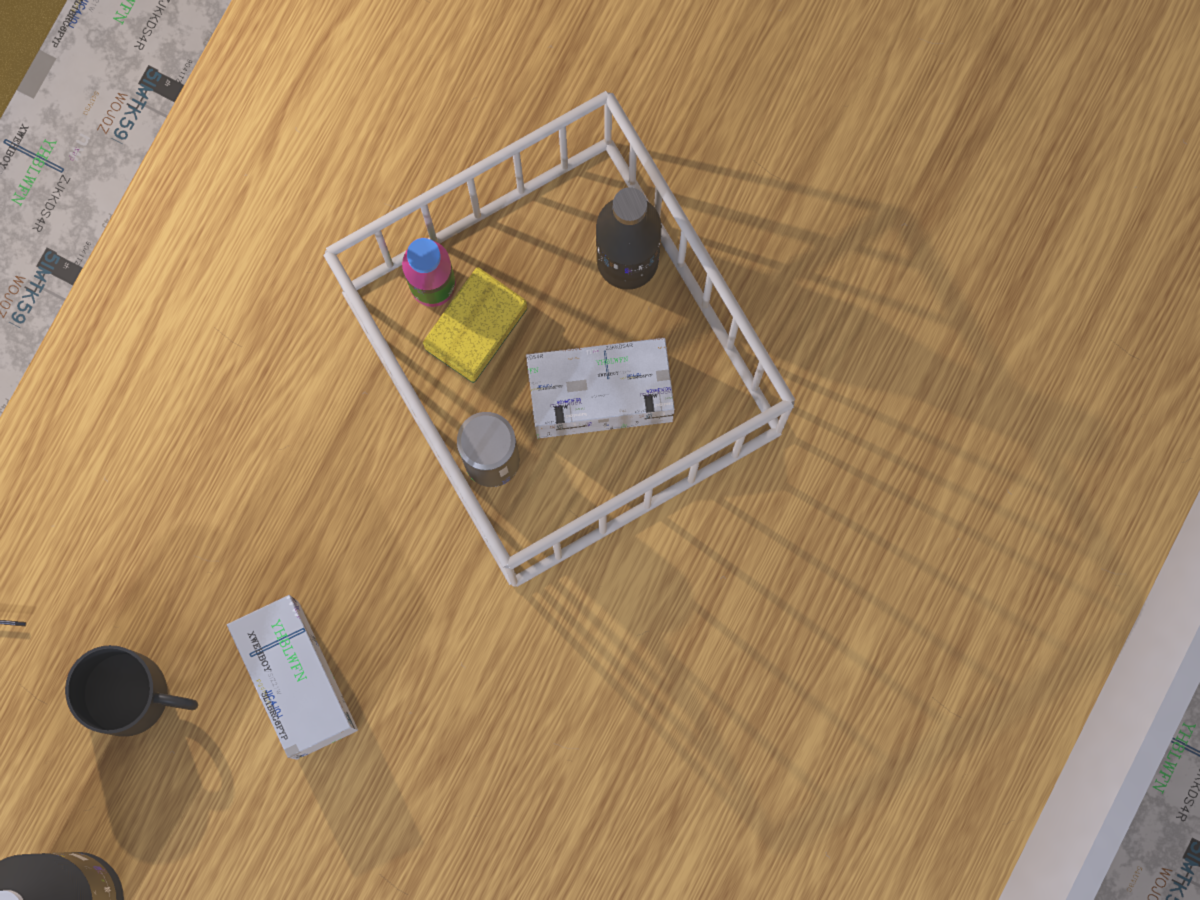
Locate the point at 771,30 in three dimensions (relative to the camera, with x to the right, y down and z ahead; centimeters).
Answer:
(16.7, -40.8, 263.0)

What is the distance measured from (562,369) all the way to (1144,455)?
1.845 ft

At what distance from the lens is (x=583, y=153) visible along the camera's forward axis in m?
2.602

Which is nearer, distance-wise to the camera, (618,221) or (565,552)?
(618,221)

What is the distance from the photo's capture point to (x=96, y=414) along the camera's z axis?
2579 millimetres

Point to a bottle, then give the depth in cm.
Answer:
[429,272], 247.7 cm

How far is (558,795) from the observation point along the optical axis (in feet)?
8.294

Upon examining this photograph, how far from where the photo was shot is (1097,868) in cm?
217.8

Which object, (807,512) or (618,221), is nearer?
(618,221)

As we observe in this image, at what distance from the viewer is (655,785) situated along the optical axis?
2529 mm

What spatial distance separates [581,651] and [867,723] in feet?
0.908

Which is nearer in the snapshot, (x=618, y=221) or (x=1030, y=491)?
(x=618, y=221)

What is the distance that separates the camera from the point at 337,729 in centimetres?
246.1

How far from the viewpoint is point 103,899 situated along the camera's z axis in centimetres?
241.4

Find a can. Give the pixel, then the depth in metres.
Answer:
(488, 449), 2.438 metres

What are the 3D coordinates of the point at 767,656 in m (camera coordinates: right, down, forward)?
(0.158, 0.194, 2.546)

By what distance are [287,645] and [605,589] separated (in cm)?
30.6

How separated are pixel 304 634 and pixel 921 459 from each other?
606 millimetres

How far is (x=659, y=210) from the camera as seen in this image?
2527 millimetres
